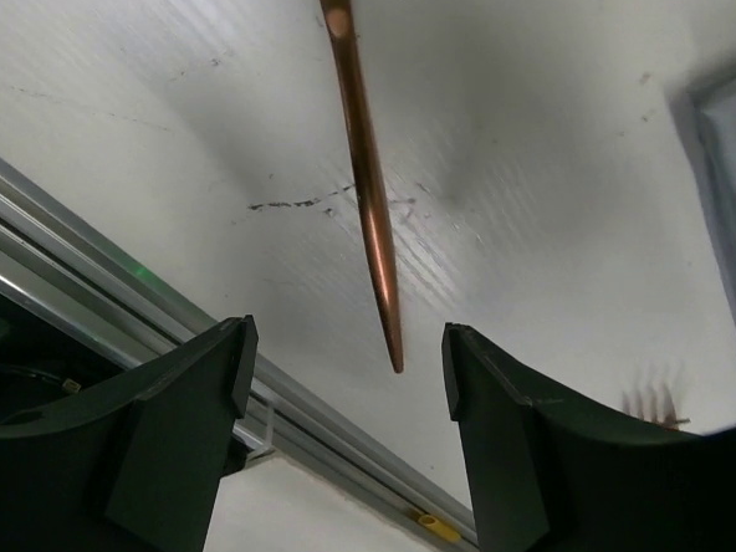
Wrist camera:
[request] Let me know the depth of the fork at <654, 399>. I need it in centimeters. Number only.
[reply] 22.4
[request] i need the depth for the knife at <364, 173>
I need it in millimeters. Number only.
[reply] 154
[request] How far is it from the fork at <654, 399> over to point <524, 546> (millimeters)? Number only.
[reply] 180
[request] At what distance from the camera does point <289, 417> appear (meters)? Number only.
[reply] 0.249
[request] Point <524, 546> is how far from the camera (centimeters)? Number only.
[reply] 7.9
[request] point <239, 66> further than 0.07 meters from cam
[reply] yes
